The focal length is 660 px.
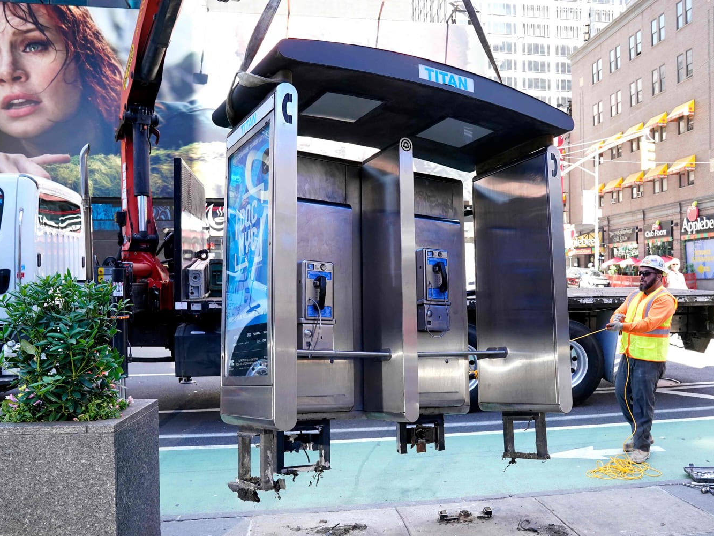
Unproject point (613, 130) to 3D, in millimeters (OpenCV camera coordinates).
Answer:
(17646, -9470, 45271)

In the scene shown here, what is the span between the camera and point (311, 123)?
4718 mm

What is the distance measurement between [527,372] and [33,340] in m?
3.41

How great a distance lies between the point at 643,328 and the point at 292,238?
3.83 metres

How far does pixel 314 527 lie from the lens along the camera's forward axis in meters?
4.14

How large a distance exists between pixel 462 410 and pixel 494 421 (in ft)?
8.80

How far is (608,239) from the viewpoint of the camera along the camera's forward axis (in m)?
47.5

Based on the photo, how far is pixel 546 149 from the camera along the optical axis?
15.7ft

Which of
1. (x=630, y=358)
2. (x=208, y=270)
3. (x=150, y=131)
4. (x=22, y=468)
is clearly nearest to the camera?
(x=22, y=468)

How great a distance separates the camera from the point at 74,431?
294 centimetres

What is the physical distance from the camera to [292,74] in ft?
12.2

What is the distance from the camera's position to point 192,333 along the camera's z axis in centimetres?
702

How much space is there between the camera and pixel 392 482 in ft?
17.4

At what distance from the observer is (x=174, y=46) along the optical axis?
89.1 feet

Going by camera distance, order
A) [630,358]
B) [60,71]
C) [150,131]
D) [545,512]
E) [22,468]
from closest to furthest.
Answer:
[22,468]
[545,512]
[630,358]
[150,131]
[60,71]

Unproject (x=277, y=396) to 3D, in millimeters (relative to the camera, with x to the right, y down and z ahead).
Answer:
(-417, 675, 3453)

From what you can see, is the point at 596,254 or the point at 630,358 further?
the point at 596,254

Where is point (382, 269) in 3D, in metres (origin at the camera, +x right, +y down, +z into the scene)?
(0.18, 0.01, 4.66)

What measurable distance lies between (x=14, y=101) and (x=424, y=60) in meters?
27.3

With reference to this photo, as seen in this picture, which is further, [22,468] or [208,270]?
[208,270]

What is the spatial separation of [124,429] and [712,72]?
38225mm

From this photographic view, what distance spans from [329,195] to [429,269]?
99 cm

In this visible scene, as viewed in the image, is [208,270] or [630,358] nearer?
[630,358]
